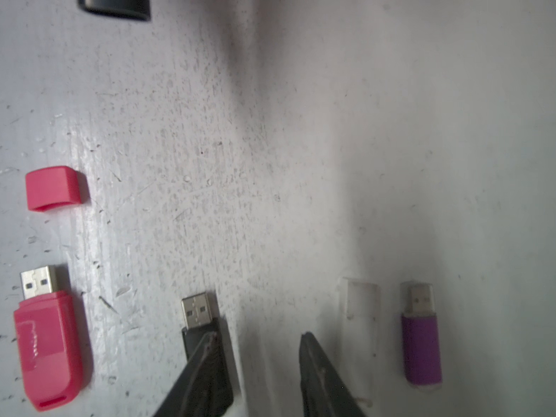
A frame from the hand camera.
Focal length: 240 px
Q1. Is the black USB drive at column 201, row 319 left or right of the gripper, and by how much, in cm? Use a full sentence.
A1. In the left-right direction, the black USB drive at column 201, row 319 is displaced from the claw by 2.9 cm left.

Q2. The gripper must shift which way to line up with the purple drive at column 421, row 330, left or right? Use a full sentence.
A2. To bring the tool in line with the purple drive at column 421, row 330, nudge it right.

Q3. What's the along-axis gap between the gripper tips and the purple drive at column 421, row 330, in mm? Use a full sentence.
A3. In the gripper's forward direction, the gap from the tips to the purple drive at column 421, row 330 measures 23 mm.

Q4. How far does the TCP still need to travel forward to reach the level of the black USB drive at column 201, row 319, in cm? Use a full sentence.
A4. The gripper's remaining advance to be level with the black USB drive at column 201, row 319 is 1.9 cm.

